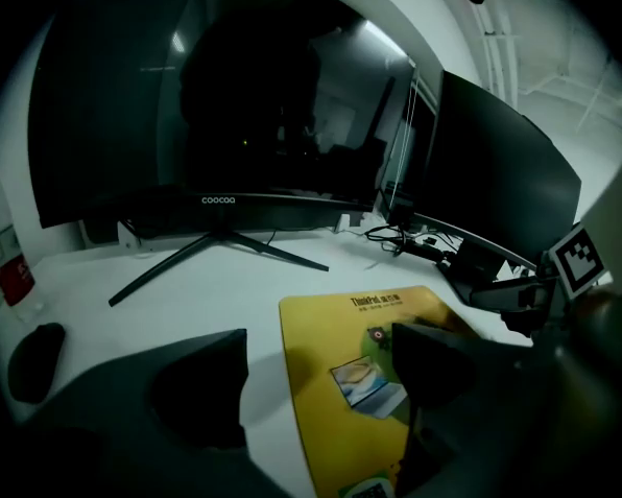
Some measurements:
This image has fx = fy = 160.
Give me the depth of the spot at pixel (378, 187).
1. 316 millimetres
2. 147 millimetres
1

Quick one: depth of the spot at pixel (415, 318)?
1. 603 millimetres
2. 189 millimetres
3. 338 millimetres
2

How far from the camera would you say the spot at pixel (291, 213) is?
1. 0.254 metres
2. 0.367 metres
2

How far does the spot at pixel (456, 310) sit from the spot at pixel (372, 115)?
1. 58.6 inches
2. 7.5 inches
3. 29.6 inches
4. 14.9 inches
4

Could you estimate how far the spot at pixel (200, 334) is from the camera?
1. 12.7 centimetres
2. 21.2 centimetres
1

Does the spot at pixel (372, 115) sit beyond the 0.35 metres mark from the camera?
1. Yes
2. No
2

